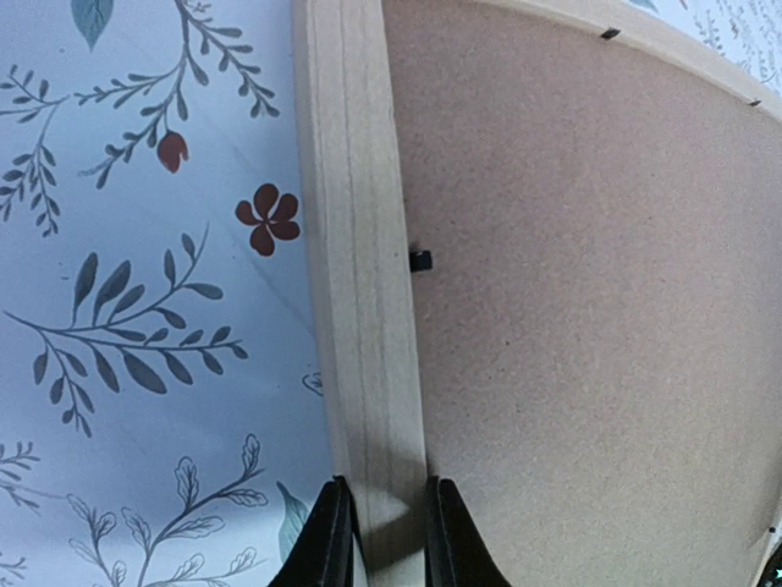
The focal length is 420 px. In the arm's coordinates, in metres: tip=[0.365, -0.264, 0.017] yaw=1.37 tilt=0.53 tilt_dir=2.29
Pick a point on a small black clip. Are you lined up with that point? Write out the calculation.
Small black clip: at (422, 262)
Spot straight below the gripper: (369, 471)
Error right in the image ≈ 0.014 m
Error up in the image ≈ 0.058 m
Image right, in the arm's axes = (cos(yaw), sin(yaw)) = (cos(1.37), sin(1.37)) = (0.199, 0.980)
Image up, in the arm's axes = (-sin(yaw), cos(yaw)) = (-0.980, 0.199)
Move = error right × image right + error up × image up = 0.014 × (0.199, 0.980) + 0.058 × (-0.980, 0.199) = (-0.054, 0.025) m
New position = tip + move = (0.365, -0.264) + (-0.054, 0.025) = (0.311, -0.239) m
Distance to move = √((-0.054)² + 0.025²) = 0.060 m
Lined up (within 0.02 m)? 0.060 ≥ 0.02, so no
